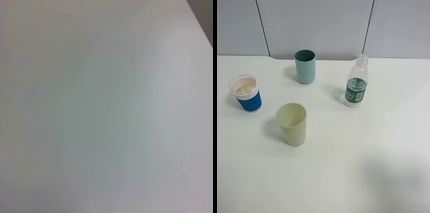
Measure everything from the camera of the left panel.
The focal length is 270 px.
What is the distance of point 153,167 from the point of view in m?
0.339

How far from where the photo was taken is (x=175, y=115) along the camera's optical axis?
39.0 cm

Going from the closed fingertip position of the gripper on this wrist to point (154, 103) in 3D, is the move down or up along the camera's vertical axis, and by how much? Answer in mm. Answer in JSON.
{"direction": "up", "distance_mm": 36}

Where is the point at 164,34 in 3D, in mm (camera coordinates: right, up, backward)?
(109, 136, -508)

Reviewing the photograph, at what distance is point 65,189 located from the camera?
1.049 ft

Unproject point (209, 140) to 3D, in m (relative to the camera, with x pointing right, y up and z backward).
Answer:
(0.138, -0.046, -0.365)

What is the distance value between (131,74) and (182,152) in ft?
0.506

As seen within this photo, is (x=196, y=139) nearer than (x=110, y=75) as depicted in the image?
Yes

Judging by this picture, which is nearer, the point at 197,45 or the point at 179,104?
the point at 179,104

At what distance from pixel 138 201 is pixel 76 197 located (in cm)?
7.3

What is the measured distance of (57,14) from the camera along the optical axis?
0.543 m

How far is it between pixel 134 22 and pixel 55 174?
34.0 centimetres

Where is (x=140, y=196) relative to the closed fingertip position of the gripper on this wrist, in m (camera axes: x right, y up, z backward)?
(0.038, -0.074, -0.197)

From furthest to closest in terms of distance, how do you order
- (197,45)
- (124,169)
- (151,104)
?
1. (197,45)
2. (151,104)
3. (124,169)

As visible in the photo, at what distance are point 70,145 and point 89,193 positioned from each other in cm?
7.0

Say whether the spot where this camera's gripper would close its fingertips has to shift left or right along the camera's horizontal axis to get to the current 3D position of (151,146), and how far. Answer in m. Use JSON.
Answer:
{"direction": "right", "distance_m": 0.058}

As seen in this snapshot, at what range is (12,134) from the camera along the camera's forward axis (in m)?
0.365

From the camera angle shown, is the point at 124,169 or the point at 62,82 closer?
the point at 124,169

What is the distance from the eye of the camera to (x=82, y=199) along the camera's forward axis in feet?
1.025

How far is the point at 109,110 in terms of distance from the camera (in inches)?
15.49

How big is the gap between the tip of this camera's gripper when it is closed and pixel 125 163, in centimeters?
22.7

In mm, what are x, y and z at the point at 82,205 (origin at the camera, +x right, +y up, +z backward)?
(-28, -114, -308)

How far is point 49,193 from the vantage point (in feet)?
1.038

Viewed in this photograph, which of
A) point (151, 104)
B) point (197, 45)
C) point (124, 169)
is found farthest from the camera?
point (197, 45)

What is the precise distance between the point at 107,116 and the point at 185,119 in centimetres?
11.2

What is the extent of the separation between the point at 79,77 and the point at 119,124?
111 millimetres

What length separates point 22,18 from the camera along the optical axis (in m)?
0.532
